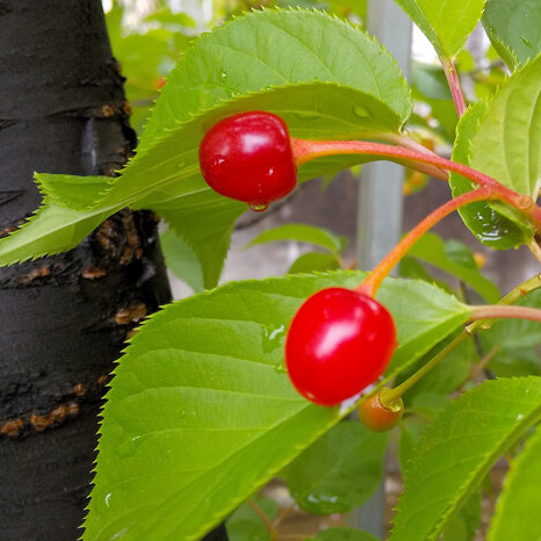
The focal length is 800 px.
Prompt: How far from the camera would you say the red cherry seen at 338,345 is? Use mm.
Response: 101 millimeters

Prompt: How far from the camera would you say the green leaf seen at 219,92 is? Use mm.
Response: 139 millimeters

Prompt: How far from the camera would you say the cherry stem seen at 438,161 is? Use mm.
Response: 123 millimeters

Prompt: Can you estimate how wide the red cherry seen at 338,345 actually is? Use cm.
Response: 1.5 centimeters

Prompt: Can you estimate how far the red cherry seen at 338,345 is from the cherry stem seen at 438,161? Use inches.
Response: 1.5 inches

